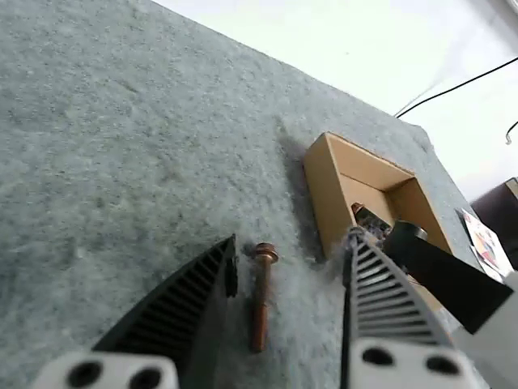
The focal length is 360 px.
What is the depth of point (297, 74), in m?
0.524
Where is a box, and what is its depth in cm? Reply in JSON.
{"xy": [384, 188], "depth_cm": 44.4}
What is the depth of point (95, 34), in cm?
31.3
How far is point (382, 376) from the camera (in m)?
0.072
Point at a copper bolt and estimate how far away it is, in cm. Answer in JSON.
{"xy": [265, 251], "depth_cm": 25.9}
